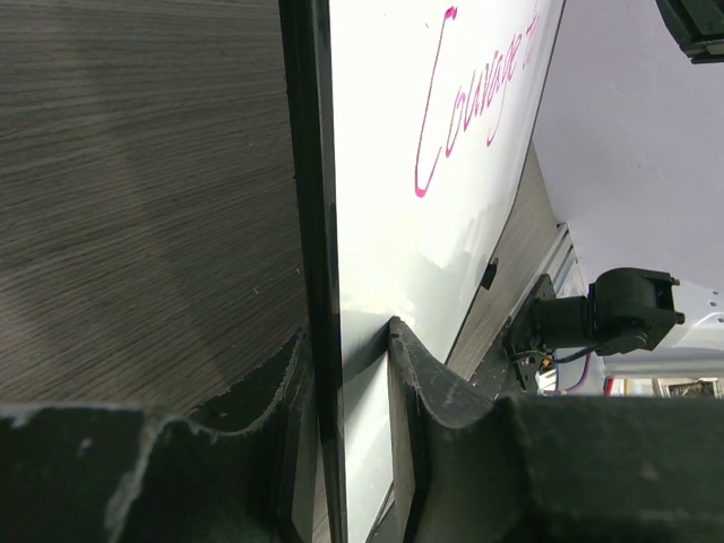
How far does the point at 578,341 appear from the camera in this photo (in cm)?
51.7

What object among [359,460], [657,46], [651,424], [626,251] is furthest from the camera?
[626,251]

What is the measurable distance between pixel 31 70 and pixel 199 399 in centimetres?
15.3

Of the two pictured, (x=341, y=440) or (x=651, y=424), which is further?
(x=341, y=440)

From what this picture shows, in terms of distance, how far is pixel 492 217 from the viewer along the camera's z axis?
0.338 meters

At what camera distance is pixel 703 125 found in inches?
24.94

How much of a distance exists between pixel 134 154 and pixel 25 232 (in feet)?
0.191

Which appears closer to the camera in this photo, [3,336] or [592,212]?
[3,336]

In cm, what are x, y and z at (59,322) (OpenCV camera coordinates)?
(-11.6, 1.9, 16.7)

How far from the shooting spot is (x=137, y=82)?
20.8cm

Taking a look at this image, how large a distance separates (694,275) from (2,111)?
2.855 ft

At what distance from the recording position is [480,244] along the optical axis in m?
0.318

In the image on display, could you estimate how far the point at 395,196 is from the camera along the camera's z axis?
0.400ft

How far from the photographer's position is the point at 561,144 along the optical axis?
0.738 meters

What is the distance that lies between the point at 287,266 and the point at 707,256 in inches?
28.69

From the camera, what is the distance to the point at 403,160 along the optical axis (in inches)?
4.72

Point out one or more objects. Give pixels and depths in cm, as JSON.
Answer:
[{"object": "whiteboard", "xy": [373, 249], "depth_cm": 11.9}]

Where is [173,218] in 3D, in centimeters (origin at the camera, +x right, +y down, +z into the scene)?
(-9.0, -2.6, 21.1)
